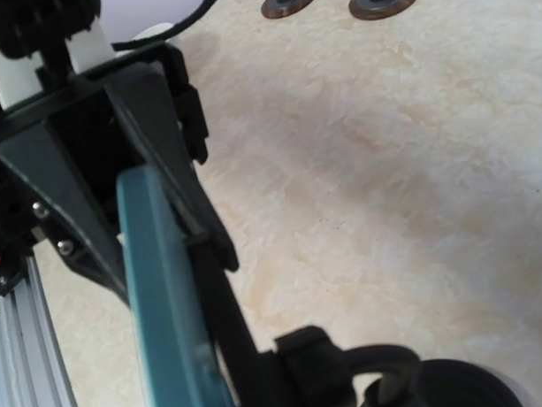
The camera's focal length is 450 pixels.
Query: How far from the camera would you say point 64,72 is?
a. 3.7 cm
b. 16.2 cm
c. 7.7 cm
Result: b.
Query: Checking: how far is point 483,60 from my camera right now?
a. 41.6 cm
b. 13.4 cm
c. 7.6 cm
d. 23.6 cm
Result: a.
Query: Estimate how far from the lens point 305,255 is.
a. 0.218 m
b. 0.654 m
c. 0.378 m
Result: c.
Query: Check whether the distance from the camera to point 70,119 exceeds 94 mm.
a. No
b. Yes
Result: b.
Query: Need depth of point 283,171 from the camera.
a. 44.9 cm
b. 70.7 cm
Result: a.
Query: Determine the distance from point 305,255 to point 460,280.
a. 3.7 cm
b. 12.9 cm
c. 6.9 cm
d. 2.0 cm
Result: b.
